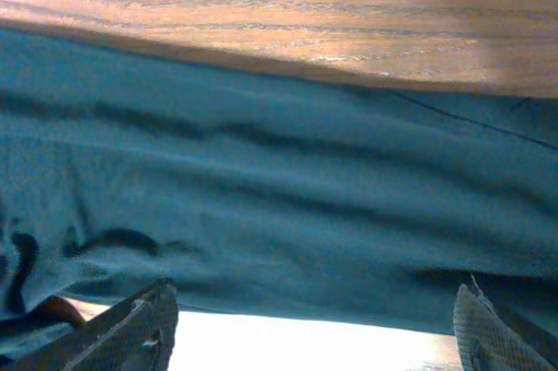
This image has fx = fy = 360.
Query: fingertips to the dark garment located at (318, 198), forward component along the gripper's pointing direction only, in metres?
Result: 0.098 m
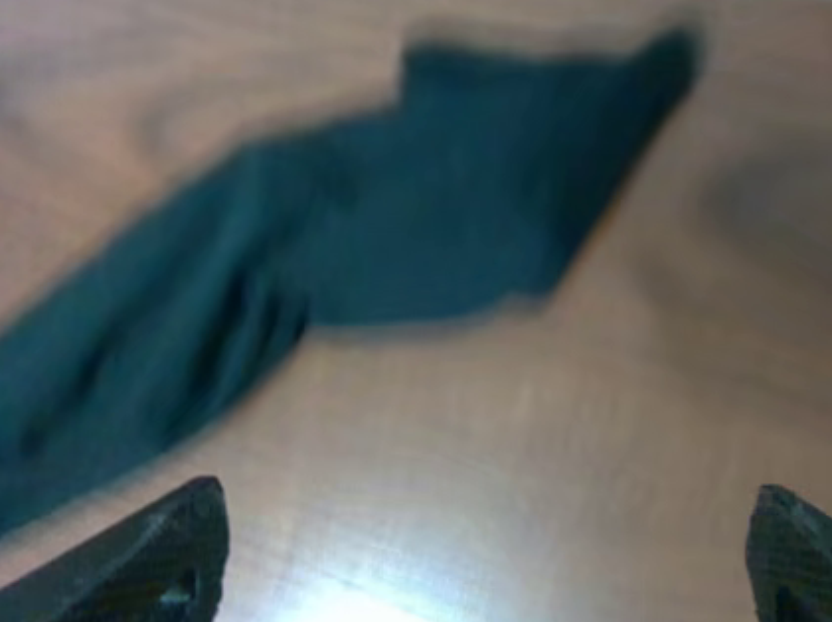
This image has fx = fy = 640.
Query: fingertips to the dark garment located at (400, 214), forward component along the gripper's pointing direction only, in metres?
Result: 0.160 m
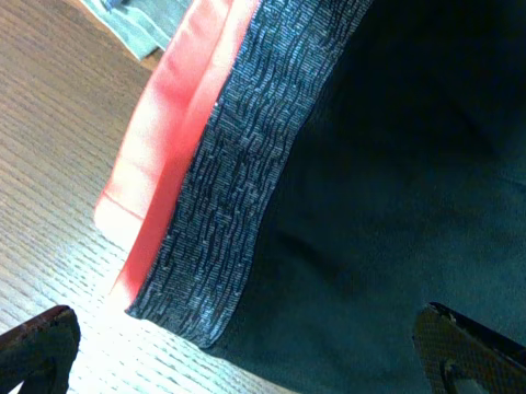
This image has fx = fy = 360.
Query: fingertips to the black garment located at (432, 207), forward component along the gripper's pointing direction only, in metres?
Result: 0.087 m
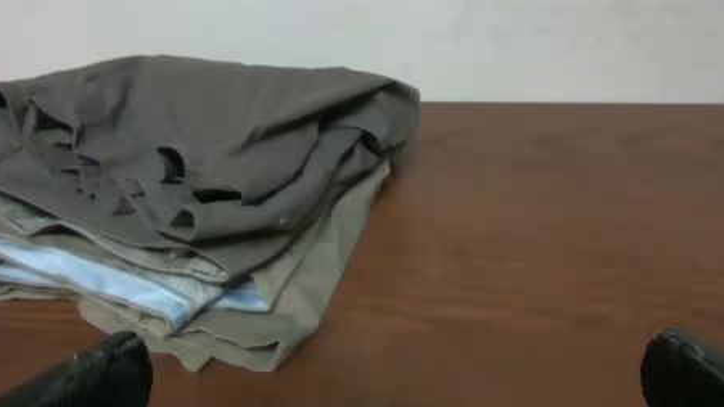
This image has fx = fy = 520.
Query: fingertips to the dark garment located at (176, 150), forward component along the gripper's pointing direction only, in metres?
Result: 0.201 m
